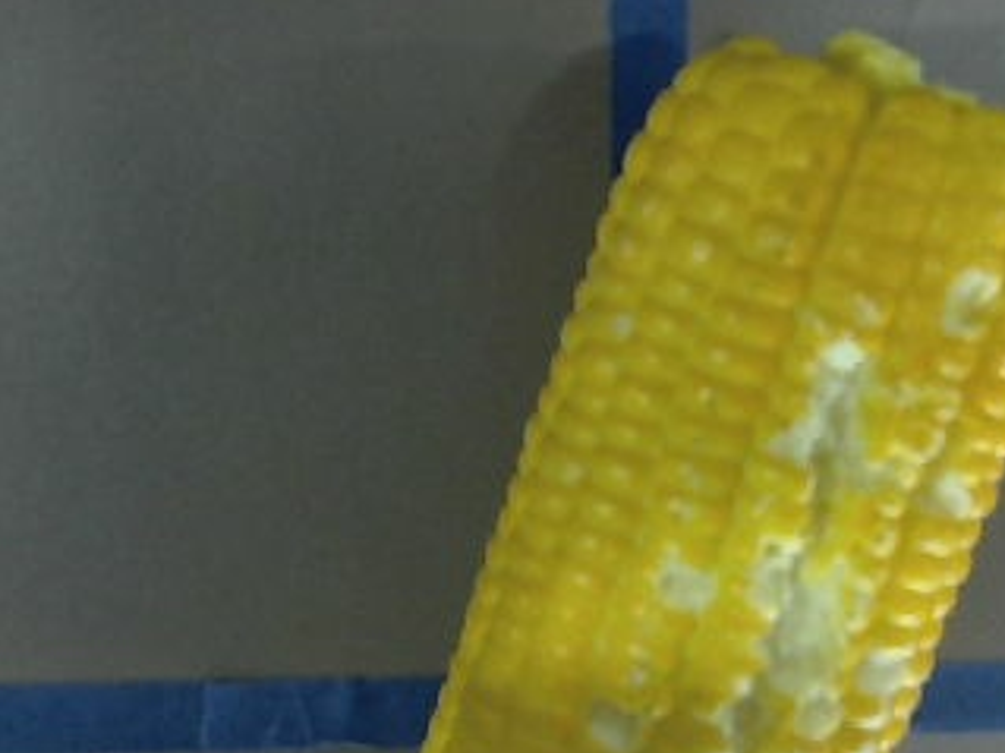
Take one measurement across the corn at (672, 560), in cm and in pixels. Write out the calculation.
True size ≈ 4.8 cm
Opposite edges: (508, 502), (929, 652)
Apparent size = sqrt((929 - 508)^2 + (652 - 502)^2) = 447 px
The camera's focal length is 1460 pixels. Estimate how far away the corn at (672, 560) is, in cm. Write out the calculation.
Distance from the camera = focal length * true size / apparent size = 1460 * 4.8 / 447 = 15.7 cm
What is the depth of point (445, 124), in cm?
18.9
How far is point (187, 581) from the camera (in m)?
0.19
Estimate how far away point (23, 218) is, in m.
0.19
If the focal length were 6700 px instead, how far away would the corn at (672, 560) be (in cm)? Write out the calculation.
Distance from the camera = focal length * true size / apparent size = 6700 * 4.8 / 447 = 71.9 cm
